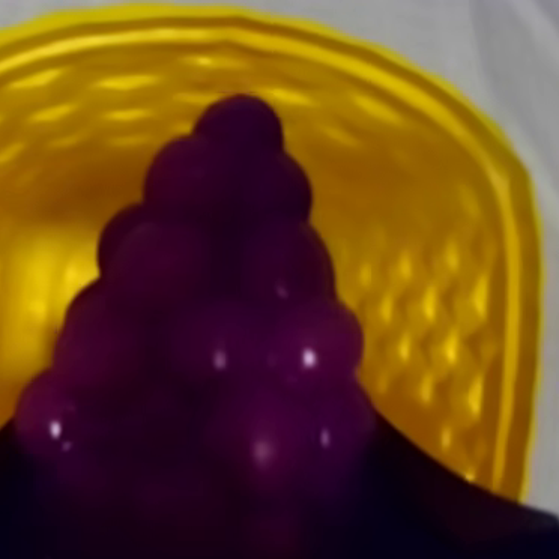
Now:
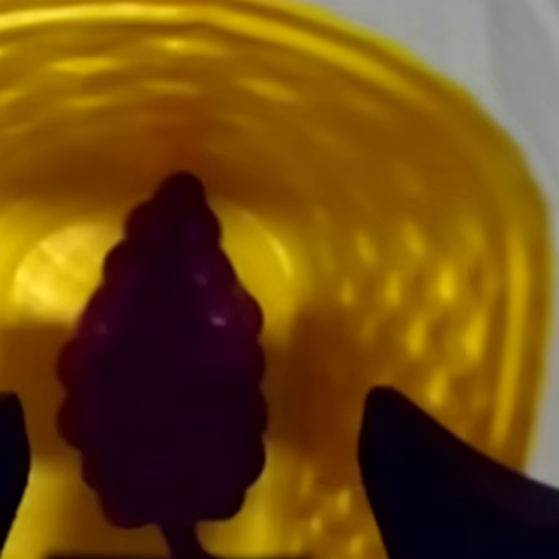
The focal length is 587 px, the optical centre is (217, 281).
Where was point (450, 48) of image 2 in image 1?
[445, 51]
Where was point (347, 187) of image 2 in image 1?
[359, 177]
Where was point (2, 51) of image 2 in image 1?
[59, 72]
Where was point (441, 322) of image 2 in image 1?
[450, 289]
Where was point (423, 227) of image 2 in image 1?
[426, 204]
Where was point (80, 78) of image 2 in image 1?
[123, 93]
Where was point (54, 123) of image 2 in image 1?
[98, 135]
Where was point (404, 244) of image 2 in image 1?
[412, 224]
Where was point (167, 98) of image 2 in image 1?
[198, 107]
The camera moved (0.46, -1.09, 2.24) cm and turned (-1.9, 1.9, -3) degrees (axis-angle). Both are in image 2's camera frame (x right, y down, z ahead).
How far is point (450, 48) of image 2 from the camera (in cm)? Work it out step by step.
In image 1: (445, 51)
Lens distortion: too large to triangulate
Depth by eye ≈ 22.6 cm
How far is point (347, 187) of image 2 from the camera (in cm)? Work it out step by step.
In image 1: (359, 177)
Lens distortion: small
Corrected for the turn = (359, 177) rotated by (1.9, -1.9, 3) degrees = (345, 165)
Parallax in y = 165 − 187 = -22 px
Pixels from centre = 165 − 281 = -116 px
Depth = (focal length × move down − pixels from centre × move ahead) ÷ parallax = (587 × (-1.09) − (-116) × 2.24) ÷ (-22) = (-639.83 − (-259.84)) ÷ (-22) = -379.99 ÷ (-22) = 17.3 cm
